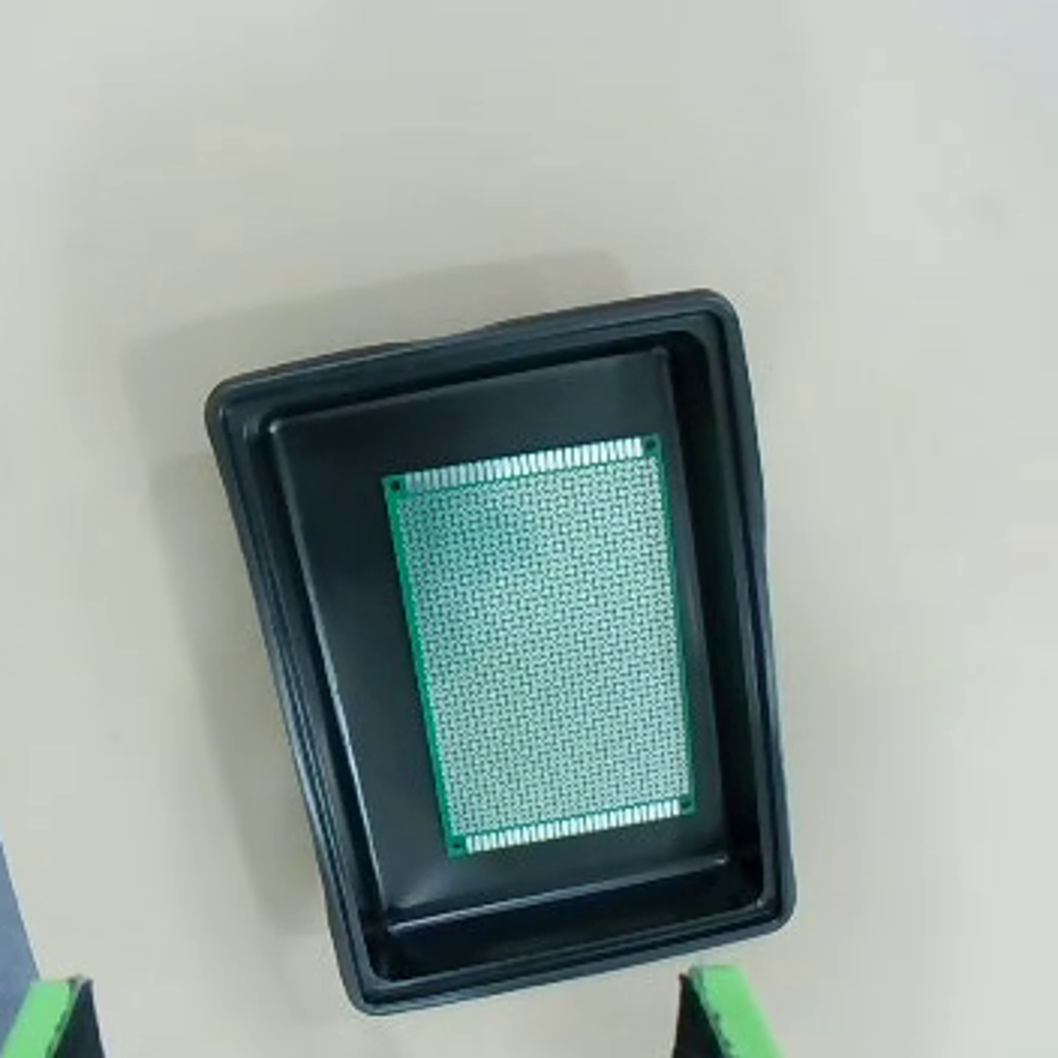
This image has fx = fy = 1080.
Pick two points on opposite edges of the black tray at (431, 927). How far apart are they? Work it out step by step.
Real size: about 13.3 cm
Edges: (281, 698), (766, 606)
Size in pixels = sqrt((766 - 281)^2 + (698 - 606)^2) = 494 px
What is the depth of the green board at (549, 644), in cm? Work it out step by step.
Real size: about 7.9 cm
Edges: (414, 668), (678, 623)
Size in pixels = sqrt((678 - 414)^2 + (668 - 623)^2) = 268 px
Depth = focal length * real size / size in pixels = 1080 * 7.9 / 268 = 31.8 cm
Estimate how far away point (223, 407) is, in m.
0.260
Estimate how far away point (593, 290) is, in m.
0.284
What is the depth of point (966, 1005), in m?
0.362
